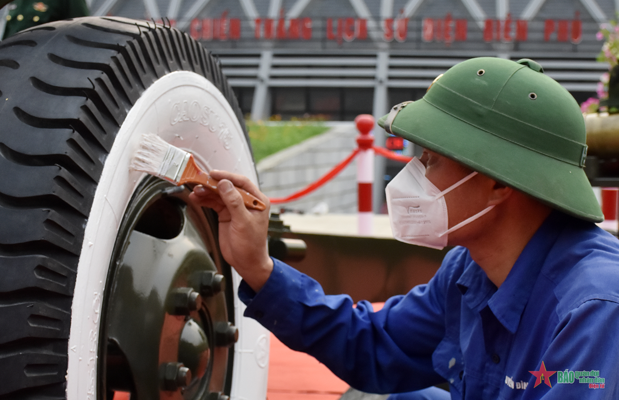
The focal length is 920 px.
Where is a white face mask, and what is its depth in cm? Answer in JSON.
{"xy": [421, 208], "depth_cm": 127.8}
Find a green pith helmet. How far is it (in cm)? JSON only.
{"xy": [506, 129], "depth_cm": 117.4}
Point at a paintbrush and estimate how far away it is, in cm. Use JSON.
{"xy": [179, 168], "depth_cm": 115.9}
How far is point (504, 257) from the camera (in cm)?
124.4
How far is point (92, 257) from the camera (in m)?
1.03
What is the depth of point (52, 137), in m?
1.02
